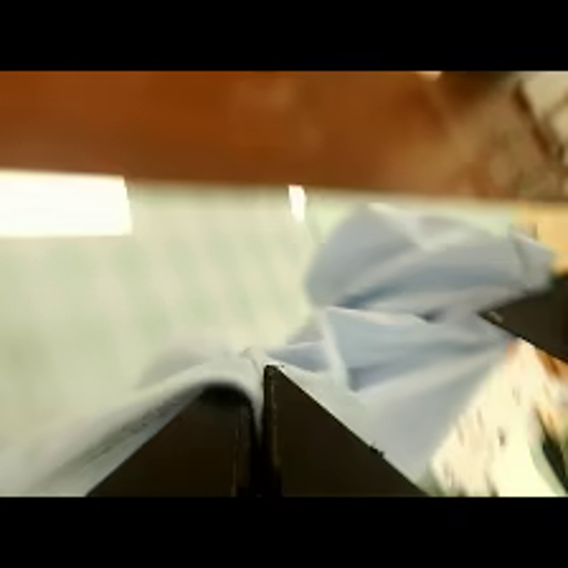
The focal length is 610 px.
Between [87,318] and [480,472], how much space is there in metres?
0.681

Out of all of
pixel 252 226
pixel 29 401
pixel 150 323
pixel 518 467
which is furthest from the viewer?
pixel 518 467

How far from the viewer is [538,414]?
1216 millimetres

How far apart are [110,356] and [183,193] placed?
0.894 ft

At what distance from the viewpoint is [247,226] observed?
2.809 feet

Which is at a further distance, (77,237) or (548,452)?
(548,452)

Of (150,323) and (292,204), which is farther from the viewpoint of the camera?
(292,204)

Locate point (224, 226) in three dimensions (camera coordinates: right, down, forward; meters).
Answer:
(-0.054, -0.090, 0.821)

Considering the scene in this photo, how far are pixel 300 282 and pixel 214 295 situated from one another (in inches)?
6.95

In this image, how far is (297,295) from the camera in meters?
0.860

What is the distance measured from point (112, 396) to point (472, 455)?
0.636 metres

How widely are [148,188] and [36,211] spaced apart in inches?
7.19

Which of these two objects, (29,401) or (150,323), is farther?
(150,323)

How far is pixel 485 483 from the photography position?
0.959m

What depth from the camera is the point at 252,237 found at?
2.796ft

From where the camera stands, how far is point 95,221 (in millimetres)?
662

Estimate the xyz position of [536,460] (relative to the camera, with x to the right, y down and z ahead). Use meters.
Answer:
(0.496, 0.305, 1.113)

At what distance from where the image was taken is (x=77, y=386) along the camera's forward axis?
0.573 meters

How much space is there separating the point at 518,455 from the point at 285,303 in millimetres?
560

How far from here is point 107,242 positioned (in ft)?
2.174

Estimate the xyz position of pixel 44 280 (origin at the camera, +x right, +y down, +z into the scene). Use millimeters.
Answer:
(-213, -13, 589)

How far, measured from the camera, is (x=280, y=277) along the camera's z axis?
2.790ft

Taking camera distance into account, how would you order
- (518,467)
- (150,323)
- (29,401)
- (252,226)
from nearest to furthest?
(29,401) < (150,323) < (252,226) < (518,467)
